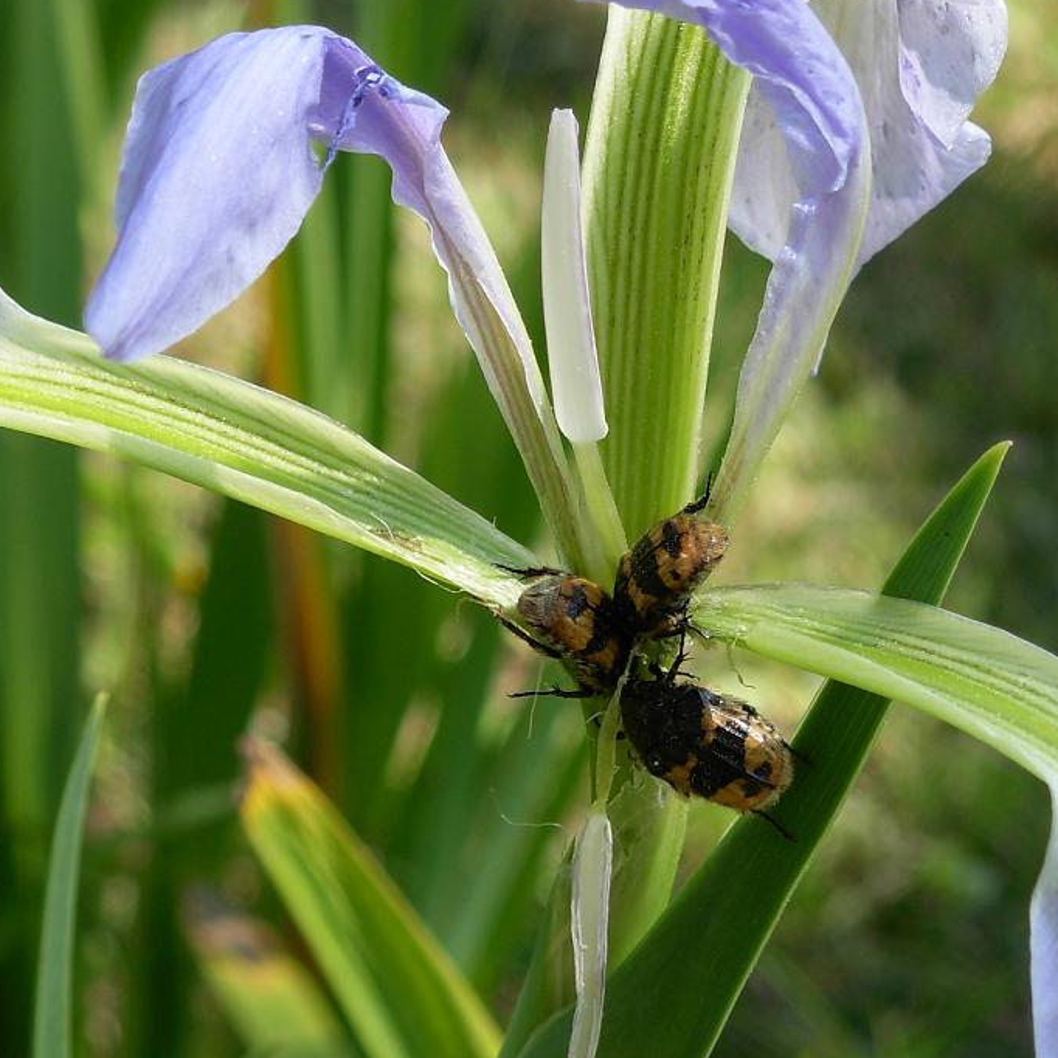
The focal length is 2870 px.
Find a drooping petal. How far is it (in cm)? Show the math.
Location: (262, 194)
Opposite edges: (134, 103), (556, 428)
Size in pixels = sqrt((556 - 134)**2 + (428 - 103)**2) = 533 px
Physical size ~ 3.4 cm
Distance = focal length * physical size / size in pixels = 2870 * 3.4 / 533 = 18.3 cm
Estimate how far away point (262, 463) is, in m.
0.197
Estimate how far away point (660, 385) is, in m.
0.204
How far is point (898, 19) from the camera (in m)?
0.219
